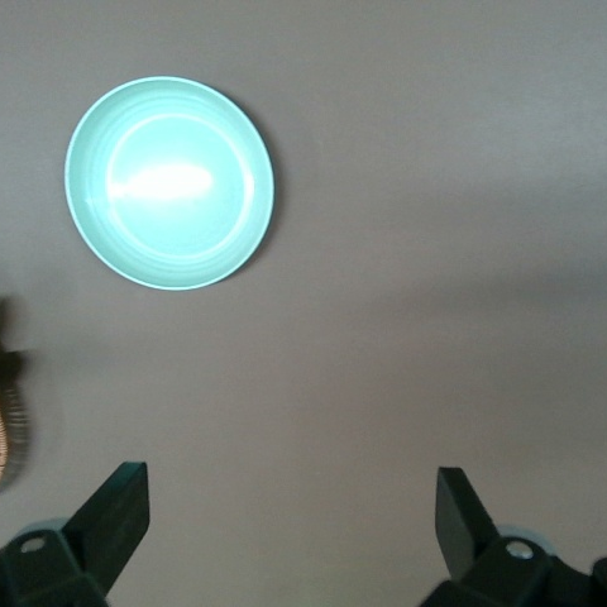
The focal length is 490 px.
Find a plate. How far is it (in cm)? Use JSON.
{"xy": [170, 186], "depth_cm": 48.7}
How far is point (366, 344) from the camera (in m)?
0.53
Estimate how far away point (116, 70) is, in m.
0.47
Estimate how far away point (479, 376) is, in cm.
54.0
